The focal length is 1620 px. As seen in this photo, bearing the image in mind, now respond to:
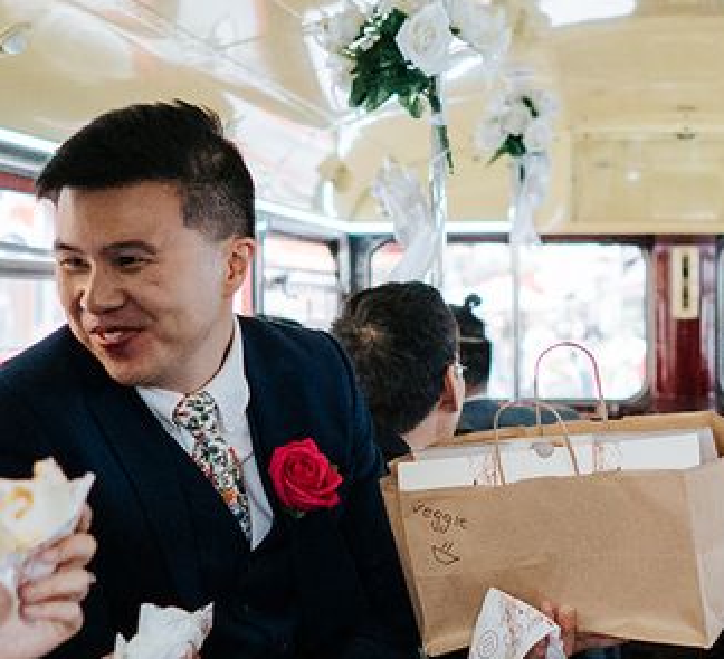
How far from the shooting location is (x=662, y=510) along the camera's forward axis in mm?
2387

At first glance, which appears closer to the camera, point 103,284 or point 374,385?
point 103,284

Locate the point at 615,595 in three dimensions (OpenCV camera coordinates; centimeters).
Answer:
(39, 41, 245)

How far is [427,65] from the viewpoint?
506cm

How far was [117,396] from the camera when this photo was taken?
2.49 meters

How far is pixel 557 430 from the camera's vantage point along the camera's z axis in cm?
253

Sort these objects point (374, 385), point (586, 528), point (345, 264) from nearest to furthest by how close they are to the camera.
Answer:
point (586, 528) → point (374, 385) → point (345, 264)

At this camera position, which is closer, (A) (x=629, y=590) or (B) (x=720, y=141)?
(A) (x=629, y=590)

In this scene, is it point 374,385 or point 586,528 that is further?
point 374,385

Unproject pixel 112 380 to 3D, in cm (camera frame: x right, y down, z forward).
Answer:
(-39, 8, 251)

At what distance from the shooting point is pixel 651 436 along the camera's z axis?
254 cm

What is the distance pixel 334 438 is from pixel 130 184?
0.54m

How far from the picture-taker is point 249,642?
251 cm

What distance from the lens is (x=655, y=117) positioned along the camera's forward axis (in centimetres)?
850

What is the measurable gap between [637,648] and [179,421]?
5.19 metres

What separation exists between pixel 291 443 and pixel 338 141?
5422 mm

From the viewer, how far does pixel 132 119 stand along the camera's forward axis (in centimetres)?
261

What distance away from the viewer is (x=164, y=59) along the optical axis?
18.0ft

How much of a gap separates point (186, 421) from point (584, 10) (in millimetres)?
4334

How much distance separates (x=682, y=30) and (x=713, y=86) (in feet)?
3.47

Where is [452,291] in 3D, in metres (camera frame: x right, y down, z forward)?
(0.51, -0.21, 9.18)

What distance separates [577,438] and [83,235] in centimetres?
83

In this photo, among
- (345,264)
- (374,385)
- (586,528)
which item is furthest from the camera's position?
(345,264)
